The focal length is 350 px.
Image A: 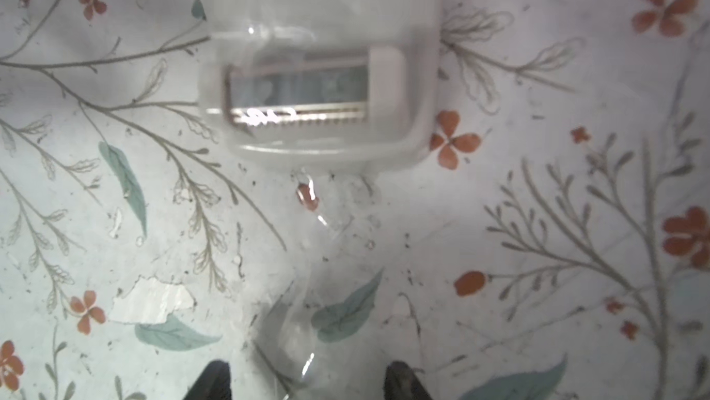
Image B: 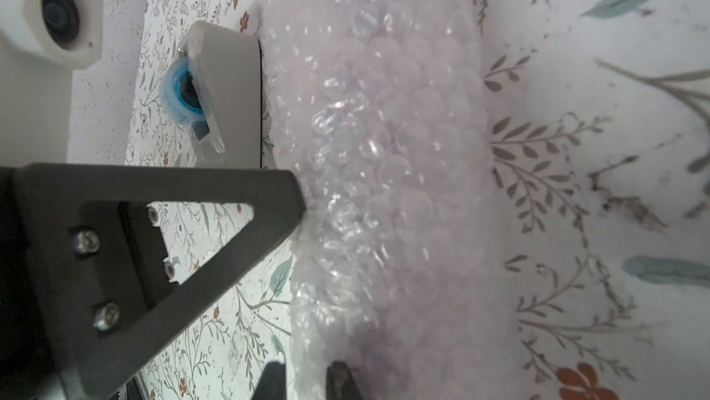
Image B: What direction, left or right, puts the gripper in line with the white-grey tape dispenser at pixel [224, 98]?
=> left
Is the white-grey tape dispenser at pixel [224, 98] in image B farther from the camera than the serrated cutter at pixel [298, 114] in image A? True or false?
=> true
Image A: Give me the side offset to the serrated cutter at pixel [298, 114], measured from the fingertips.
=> 2 millimeters to the left
